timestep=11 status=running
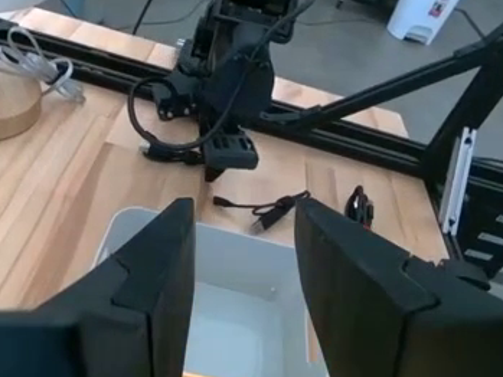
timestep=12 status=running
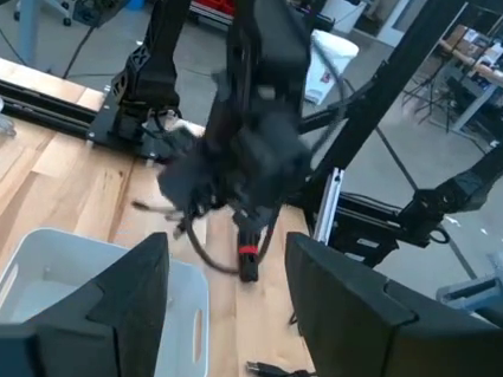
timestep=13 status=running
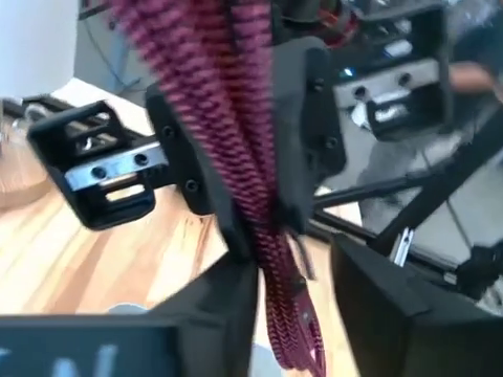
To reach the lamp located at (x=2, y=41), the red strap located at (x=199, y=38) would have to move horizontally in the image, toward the left.
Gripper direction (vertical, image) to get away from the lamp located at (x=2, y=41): down.
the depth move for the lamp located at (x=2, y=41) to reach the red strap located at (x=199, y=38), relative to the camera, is closer
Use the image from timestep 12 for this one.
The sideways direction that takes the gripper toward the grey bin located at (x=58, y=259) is left.
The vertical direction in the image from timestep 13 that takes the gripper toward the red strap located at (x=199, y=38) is up.
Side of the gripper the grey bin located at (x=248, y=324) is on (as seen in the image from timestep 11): right
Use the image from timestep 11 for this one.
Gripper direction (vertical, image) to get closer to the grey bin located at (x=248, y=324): down.
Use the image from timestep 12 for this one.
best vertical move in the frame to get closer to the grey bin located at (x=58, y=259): down
